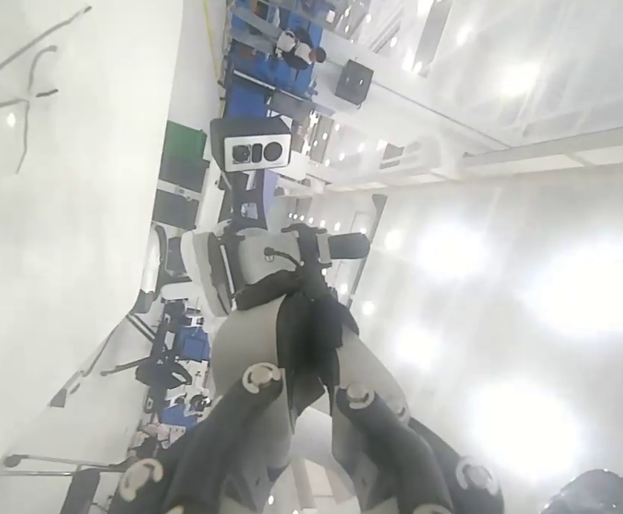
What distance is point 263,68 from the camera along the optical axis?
18.138 ft

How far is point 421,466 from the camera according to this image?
2.56 inches

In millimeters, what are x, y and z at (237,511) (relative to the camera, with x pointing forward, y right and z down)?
(57, -14, 49)

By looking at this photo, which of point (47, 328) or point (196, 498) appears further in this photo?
point (47, 328)

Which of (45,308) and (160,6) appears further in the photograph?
(160,6)

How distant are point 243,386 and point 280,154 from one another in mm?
258

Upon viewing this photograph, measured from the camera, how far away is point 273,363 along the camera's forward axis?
0.104m

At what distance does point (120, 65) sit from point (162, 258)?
2.400 m

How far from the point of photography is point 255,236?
0.936 feet

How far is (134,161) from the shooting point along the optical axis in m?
0.542

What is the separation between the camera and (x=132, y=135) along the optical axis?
0.517 m

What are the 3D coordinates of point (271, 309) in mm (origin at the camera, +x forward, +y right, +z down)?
(124, -15, 21)

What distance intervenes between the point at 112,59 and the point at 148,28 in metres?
0.132

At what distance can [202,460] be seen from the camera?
2.56 inches

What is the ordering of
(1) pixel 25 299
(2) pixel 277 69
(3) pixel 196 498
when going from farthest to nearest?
1. (2) pixel 277 69
2. (1) pixel 25 299
3. (3) pixel 196 498

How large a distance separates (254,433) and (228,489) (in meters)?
0.015

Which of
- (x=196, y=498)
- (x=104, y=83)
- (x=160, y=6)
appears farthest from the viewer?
(x=160, y=6)

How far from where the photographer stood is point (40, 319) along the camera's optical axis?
13.30 inches

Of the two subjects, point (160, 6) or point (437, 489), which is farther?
point (160, 6)

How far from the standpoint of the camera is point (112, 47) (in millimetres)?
410

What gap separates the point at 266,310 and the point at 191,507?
73mm

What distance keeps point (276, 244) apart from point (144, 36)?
0.397 metres

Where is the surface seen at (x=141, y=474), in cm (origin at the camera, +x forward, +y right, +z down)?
(6.5, -3.6, 4.7)
